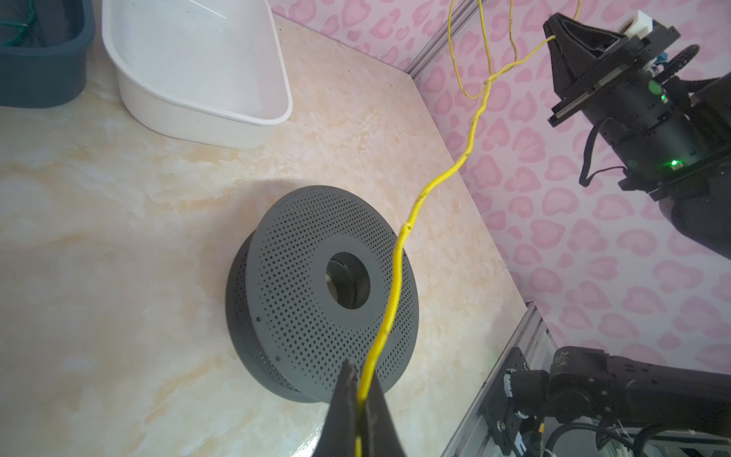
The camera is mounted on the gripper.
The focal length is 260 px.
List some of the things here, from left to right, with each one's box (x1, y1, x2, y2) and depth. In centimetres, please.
1. white plastic bin: [102, 0, 292, 148]; 33.1 cm
2. gray plastic spool: [226, 186, 418, 402]; 22.1 cm

